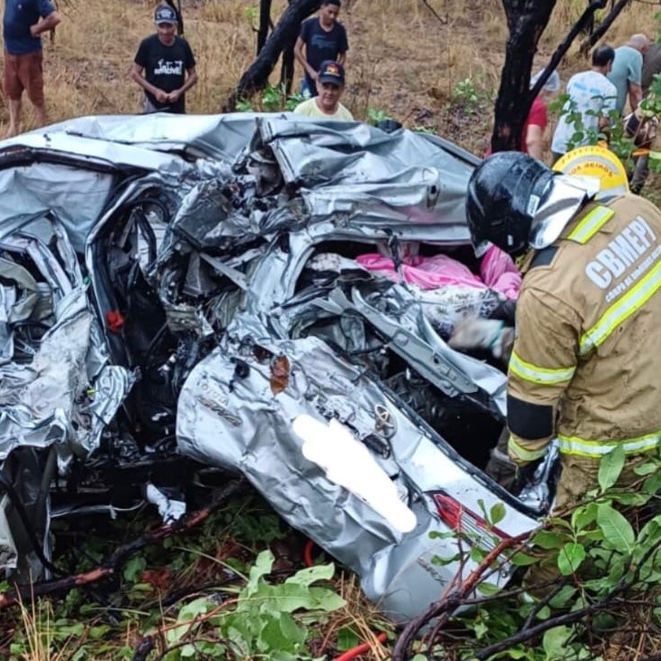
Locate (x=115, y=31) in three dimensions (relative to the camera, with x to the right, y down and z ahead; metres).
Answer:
(-2.93, -4.08, 12.66)

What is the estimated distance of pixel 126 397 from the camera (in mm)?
3350

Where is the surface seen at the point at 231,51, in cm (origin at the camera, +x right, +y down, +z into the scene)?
(-123, -346, 1152)

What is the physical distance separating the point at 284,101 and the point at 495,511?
6.24 metres

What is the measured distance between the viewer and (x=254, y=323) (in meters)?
3.34

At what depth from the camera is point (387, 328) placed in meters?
3.29

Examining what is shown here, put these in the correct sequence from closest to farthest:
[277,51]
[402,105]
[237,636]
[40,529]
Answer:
[237,636]
[40,529]
[277,51]
[402,105]

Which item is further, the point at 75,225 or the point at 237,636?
the point at 75,225

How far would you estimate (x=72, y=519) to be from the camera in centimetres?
351

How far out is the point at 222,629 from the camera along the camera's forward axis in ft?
7.76

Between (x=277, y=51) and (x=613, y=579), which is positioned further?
(x=277, y=51)

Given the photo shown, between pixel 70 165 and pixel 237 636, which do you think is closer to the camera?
pixel 237 636

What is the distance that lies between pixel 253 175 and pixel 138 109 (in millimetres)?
6284

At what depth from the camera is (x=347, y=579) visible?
10.4ft

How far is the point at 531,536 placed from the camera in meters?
2.59

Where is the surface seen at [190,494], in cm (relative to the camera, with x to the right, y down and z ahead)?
(-53, 62, 353)

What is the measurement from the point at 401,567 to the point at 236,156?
206 centimetres

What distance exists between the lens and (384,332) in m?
3.30

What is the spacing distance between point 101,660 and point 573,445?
1638 mm

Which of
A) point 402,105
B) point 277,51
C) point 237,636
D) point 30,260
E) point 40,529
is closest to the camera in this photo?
point 237,636

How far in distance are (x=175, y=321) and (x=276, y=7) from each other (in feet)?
39.4

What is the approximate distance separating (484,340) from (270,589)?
1351 mm

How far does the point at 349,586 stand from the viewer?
3.06 m
